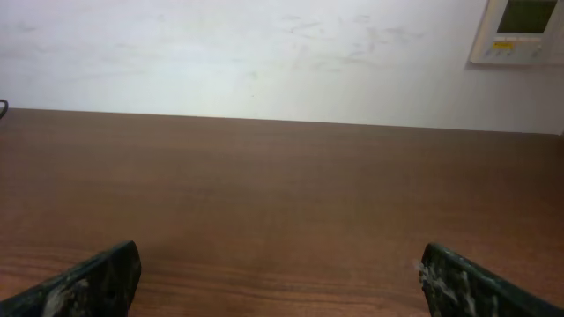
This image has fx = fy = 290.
1. Could you work out the distance between the surface at <121, 145> and the surface at <100, 138> (cm)?
6 centimetres
2. Tell me the distance from the viewpoint to the small pale panel. Give it in cm.
51 centimetres
3. how far away is the surface at <177, 188> from the camera in this shot
Give it in cm.
41 centimetres
4. At which pixel can you see a pale wall, and how far away, in cm?
<263, 53>, 56 centimetres
